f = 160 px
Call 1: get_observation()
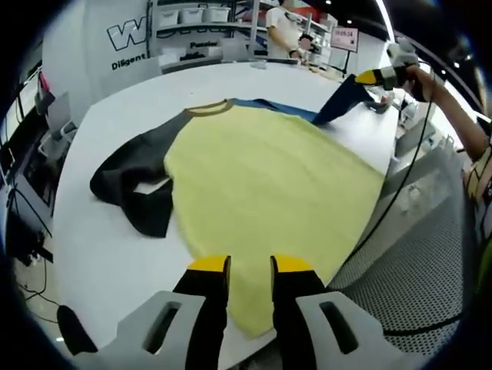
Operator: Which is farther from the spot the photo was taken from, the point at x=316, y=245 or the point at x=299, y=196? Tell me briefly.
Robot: The point at x=299, y=196 is the farther one.
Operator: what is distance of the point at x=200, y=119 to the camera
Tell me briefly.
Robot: The depth is 336 mm.
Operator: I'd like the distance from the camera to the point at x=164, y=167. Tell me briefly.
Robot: Depth: 224 mm.
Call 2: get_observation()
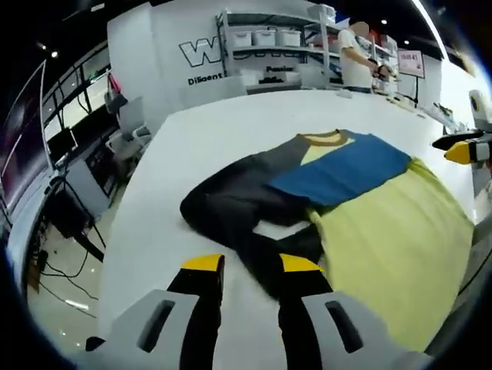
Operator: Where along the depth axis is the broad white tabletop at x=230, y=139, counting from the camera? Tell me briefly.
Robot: That's 381 mm.
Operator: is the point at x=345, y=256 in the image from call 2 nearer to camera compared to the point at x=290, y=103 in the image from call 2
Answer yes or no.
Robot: yes
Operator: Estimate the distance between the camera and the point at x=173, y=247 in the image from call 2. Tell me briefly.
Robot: I'd say 170 mm.
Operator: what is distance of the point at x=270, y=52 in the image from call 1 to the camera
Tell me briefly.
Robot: Roughly 1235 mm.
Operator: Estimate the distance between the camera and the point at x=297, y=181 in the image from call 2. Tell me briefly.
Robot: About 221 mm from the camera.
